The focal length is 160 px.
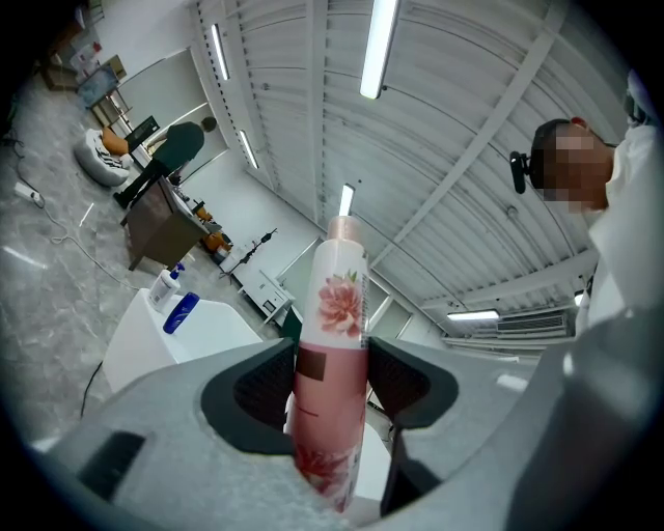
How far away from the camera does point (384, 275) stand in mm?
4017

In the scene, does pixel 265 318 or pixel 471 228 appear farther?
pixel 265 318

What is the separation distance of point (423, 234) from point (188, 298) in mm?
2791

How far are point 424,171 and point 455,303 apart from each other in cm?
246.8

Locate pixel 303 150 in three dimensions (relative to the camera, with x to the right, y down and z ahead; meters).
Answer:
(-0.577, -2.194, 2.703)

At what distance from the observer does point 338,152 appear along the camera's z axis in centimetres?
221.6

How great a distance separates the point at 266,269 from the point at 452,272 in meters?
4.299

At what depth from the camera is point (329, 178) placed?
2.876m

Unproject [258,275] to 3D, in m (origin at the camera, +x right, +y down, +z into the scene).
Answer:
(-1.723, 0.328, 3.454)

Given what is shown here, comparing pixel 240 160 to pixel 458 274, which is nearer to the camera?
pixel 458 274

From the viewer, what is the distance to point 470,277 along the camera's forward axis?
2.125m

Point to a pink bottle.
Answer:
(328, 353)

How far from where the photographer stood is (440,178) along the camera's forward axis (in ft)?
4.918

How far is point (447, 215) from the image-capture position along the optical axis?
1.765 meters

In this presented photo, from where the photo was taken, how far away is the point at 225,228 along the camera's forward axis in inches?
168.10

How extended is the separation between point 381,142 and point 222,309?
240.1cm

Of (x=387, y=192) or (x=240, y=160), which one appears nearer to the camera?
(x=387, y=192)

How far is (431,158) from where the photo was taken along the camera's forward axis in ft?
4.581
